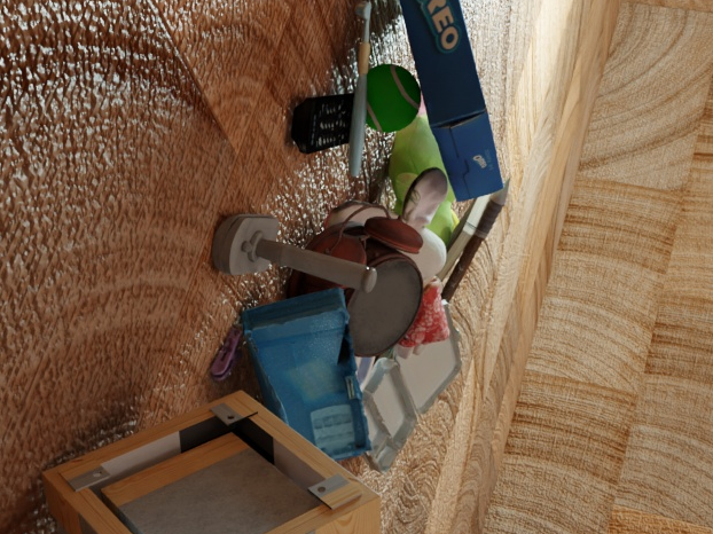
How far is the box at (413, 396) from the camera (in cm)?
125.8
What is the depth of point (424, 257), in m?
1.04
